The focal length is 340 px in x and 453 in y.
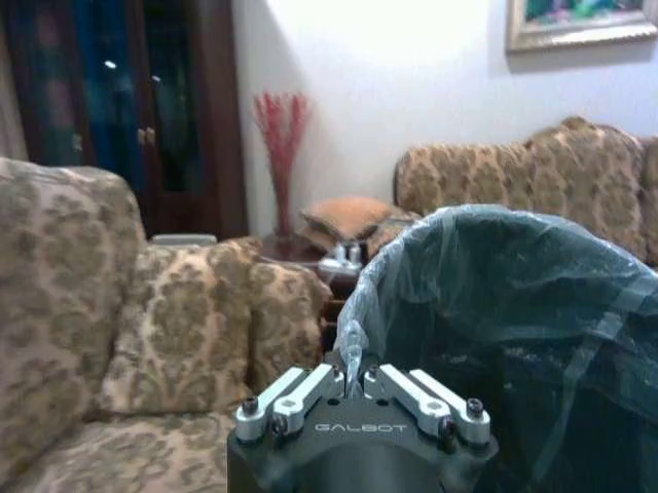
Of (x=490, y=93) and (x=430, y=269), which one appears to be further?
(x=490, y=93)

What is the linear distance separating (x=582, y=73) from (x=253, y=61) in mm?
2130

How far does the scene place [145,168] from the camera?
226.0cm

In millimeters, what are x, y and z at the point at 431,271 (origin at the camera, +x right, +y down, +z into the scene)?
(77, 13, 263)

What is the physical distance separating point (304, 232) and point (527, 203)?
4.183ft

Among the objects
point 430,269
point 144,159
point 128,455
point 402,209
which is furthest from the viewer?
point 144,159

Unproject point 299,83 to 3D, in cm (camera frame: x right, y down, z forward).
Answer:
(-24.2, -88.0, 236.0)

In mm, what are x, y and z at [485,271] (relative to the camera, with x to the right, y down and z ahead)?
(121, 13, 264)

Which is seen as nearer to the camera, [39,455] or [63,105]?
[39,455]

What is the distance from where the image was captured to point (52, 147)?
2.434m

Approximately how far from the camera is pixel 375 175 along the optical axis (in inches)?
92.71

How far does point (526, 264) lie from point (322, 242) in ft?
5.724

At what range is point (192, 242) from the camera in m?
2.042

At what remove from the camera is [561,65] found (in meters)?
2.017

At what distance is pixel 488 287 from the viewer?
0.868 feet

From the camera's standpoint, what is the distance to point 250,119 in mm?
2480

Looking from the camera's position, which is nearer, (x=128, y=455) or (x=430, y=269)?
(x=430, y=269)

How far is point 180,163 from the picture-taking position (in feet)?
7.258

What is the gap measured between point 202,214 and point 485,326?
2.237 metres

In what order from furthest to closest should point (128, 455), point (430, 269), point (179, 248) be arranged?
point (179, 248) → point (128, 455) → point (430, 269)

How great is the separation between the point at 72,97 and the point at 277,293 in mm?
2213

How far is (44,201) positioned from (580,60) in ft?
8.642

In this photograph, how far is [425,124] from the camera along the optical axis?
2.234 m
